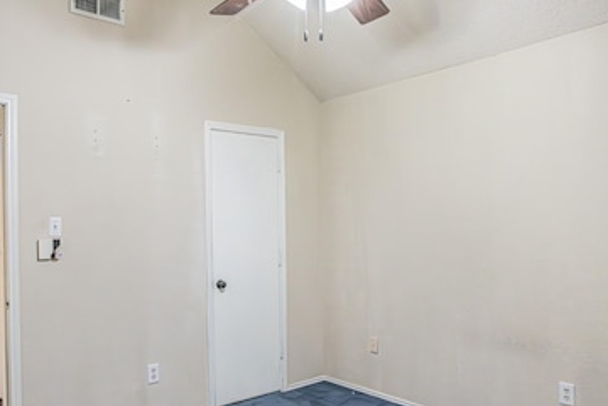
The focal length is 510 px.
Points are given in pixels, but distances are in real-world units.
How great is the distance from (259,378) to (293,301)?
65cm

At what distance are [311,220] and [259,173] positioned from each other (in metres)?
0.66

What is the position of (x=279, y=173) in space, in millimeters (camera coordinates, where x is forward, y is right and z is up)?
(4098, -205, 231)

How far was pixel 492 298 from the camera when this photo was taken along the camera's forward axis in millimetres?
3233

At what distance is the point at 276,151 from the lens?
4.08 m

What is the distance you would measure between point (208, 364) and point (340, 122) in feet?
7.02

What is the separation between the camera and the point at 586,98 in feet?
9.43

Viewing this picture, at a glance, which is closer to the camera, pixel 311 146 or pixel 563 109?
pixel 563 109

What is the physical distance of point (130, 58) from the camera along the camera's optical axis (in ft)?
10.7

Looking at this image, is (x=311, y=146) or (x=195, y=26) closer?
(x=195, y=26)

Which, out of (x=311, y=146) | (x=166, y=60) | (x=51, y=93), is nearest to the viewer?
(x=51, y=93)

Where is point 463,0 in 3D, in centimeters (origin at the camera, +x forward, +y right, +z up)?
(296, 88, 112)

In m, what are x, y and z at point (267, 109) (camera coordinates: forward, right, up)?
(4.02, -0.29, 0.72)

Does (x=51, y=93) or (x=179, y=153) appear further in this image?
(x=179, y=153)

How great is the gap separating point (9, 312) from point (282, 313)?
1.97 metres

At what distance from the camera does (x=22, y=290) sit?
9.11 ft

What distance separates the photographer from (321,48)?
3803 millimetres

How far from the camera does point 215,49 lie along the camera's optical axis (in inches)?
145

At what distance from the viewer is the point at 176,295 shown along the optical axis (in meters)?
3.42

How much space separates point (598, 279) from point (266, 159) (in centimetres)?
234

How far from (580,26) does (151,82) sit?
8.31ft

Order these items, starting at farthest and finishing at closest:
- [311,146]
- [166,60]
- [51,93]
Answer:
[311,146]
[166,60]
[51,93]

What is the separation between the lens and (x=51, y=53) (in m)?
2.93
